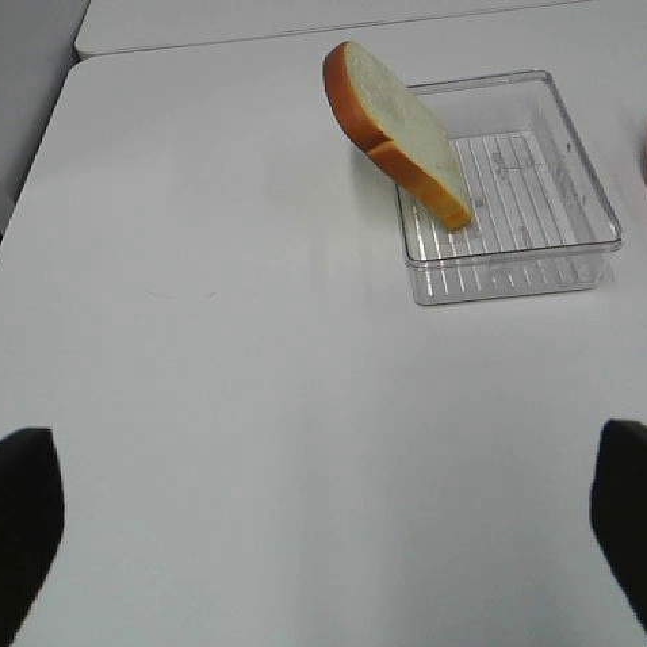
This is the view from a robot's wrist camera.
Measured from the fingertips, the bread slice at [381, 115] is 13.7 inches away.
